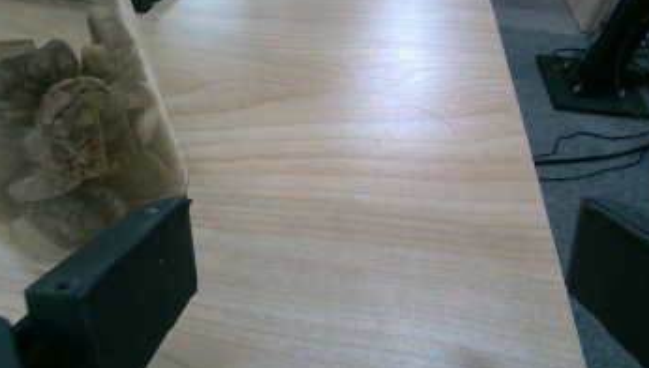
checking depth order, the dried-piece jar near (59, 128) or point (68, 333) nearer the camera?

point (68, 333)

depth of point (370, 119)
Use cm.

18.2

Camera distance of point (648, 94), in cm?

126.6

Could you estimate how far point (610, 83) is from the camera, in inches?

48.7

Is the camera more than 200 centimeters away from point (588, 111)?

No.

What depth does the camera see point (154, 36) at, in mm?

228

